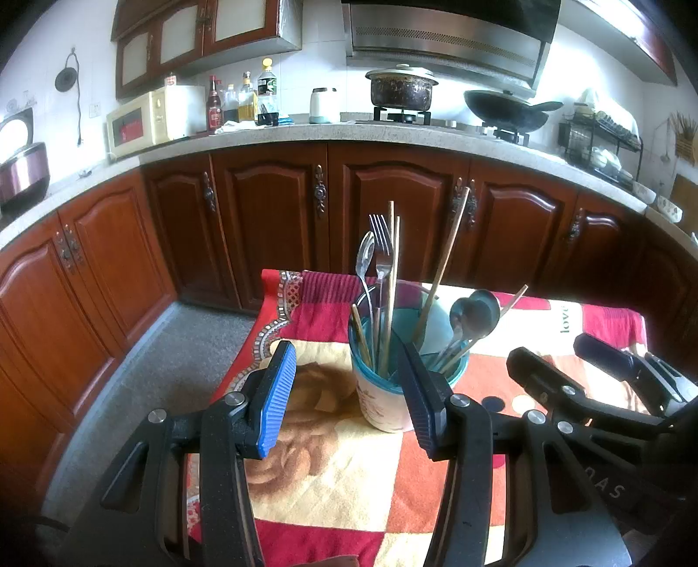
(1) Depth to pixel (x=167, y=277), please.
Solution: Close to 1.080 m.
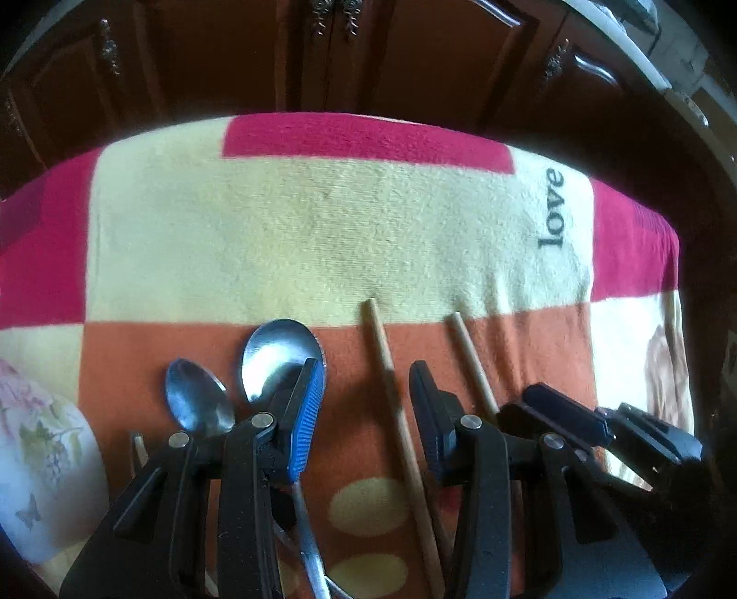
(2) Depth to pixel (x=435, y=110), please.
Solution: Close to 0.465 m.
